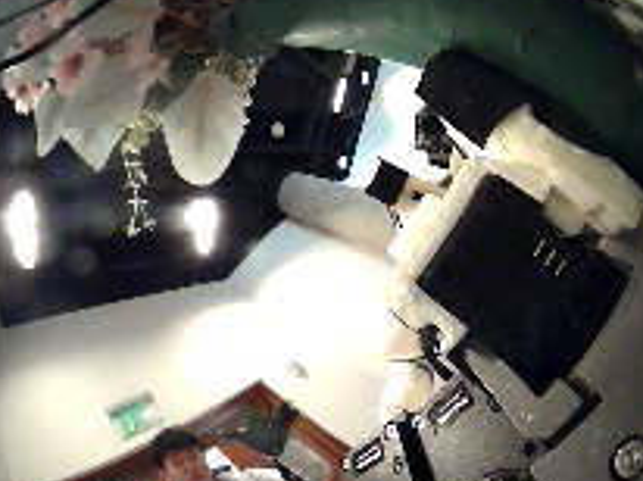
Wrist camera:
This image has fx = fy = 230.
Input: distance from pixel (163, 357) to pixel (363, 89) in meters?
Output: 4.64
Input: depth of pixel (416, 154)
In meters, please.
Output: 3.60
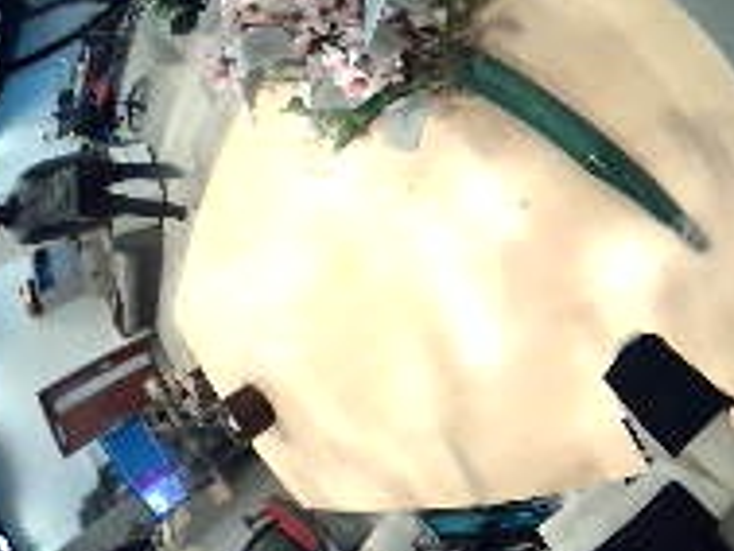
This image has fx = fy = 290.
Input: distance from pixel (328, 463) to pixel (483, 393) in meters?
Output: 0.44
Input: depth of pixel (452, 211)
In meters, please.
Output: 0.29
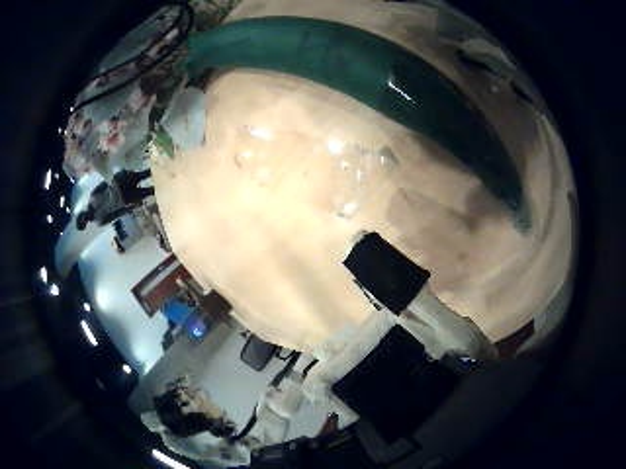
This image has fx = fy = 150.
Input: distance from pixel (300, 331) to pixel (184, 212) in meters?
Output: 0.36
Input: depth of pixel (278, 342)
In meters, please.
Output: 0.55
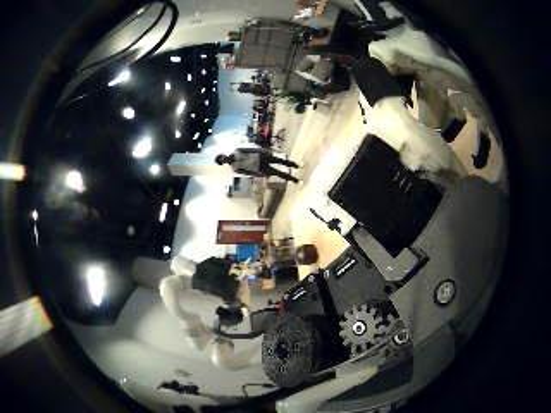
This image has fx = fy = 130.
Input: distance from pixel (221, 135) to pixel (274, 124) in meters?
Output: 2.28
Input: depth of pixel (298, 152)
In meters, please.
Output: 2.67
